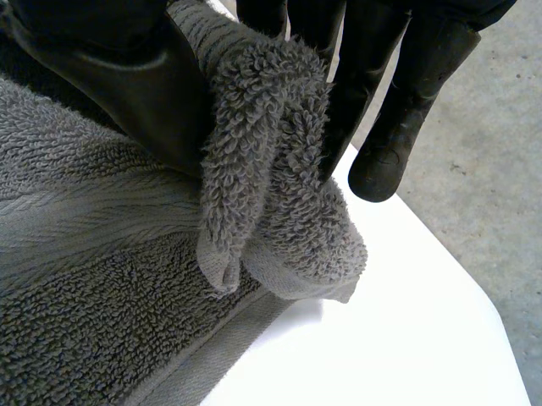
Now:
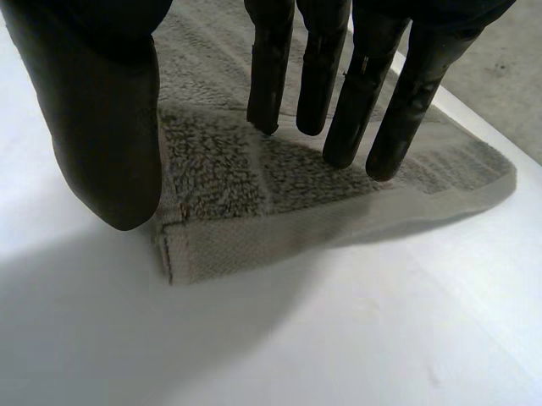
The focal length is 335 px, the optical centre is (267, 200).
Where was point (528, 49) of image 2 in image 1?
[384, 85]
